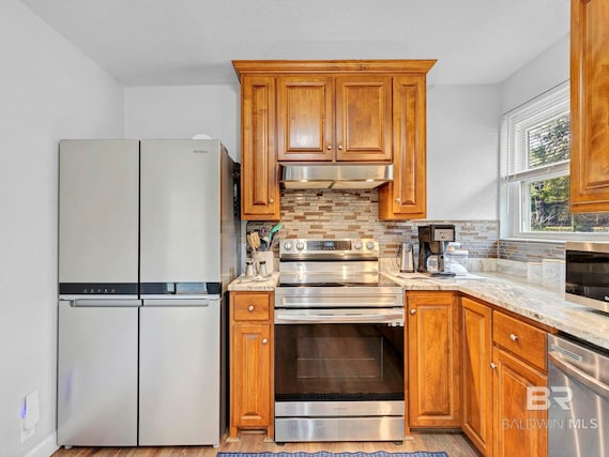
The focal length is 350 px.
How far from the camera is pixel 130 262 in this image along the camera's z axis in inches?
78.1

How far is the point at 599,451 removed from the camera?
3.99 ft

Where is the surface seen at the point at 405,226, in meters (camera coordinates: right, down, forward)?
(0.81, -0.02, 2.86)

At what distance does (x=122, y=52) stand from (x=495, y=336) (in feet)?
9.16

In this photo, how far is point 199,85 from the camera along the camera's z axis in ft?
9.16

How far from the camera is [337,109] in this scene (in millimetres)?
2447

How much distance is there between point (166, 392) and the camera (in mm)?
1999

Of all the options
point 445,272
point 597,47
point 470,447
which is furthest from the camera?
point 445,272

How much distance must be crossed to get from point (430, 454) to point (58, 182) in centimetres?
265

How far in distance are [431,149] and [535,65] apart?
33.1 inches

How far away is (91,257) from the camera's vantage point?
1.98 m

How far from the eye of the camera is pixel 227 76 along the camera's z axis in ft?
8.70

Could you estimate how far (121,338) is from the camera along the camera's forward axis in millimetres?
1983

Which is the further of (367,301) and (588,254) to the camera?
(367,301)

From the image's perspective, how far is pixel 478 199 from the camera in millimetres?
2888

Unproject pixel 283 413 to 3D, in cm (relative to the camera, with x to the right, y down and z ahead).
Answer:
(-13, 111, 210)

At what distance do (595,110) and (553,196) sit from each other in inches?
43.9

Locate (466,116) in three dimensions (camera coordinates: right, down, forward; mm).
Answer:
(1304, -910, 2888)

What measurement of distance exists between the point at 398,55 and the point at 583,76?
1.14 meters

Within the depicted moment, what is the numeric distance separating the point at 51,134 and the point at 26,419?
1.52 metres

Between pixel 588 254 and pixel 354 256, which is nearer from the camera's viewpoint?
pixel 588 254

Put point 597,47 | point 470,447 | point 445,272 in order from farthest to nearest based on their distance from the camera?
1. point 445,272
2. point 470,447
3. point 597,47
